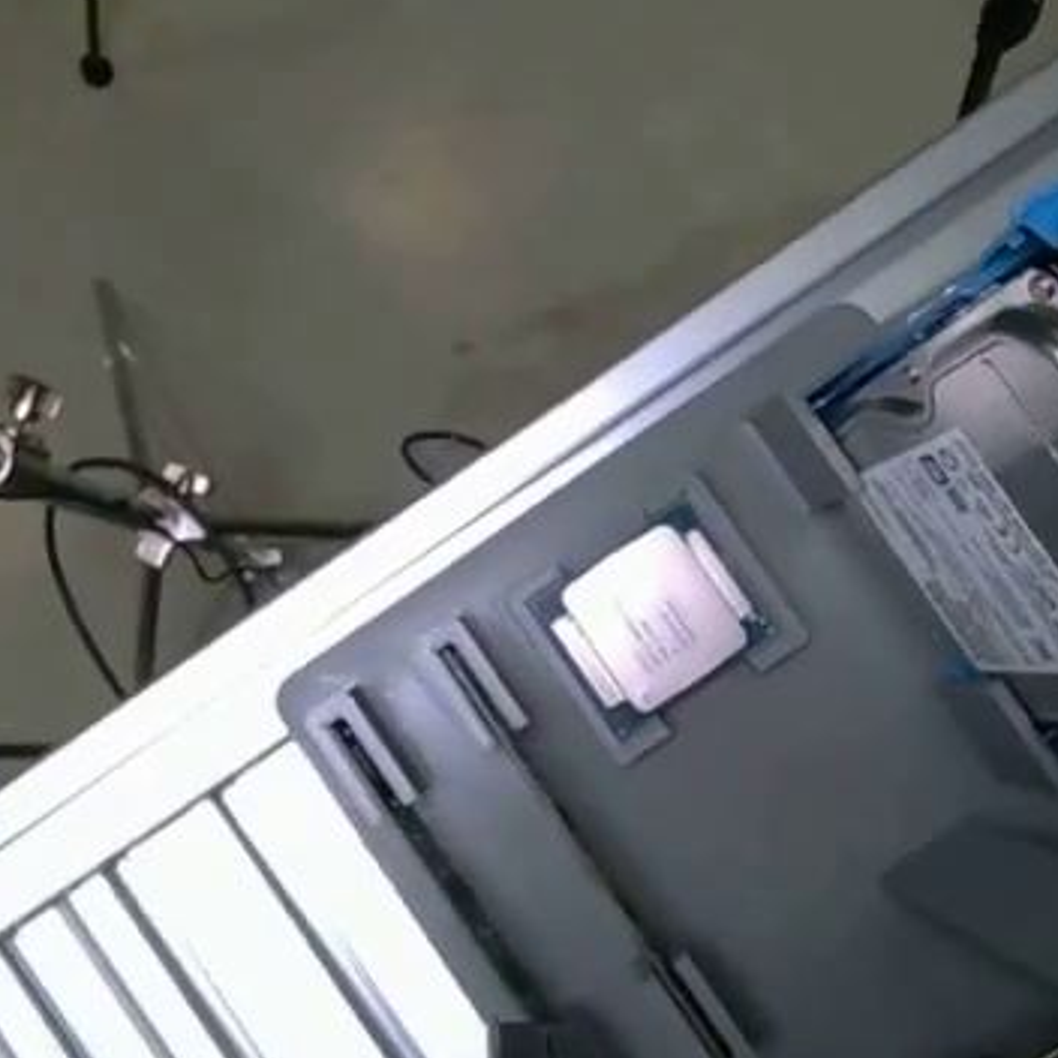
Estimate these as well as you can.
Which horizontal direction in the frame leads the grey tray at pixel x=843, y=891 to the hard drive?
right
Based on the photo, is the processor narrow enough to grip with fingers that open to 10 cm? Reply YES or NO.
YES.
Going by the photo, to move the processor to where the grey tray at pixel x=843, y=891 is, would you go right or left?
right
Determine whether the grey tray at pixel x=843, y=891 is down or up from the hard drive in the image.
down
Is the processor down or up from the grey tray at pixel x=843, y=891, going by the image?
up
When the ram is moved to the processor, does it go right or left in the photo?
right
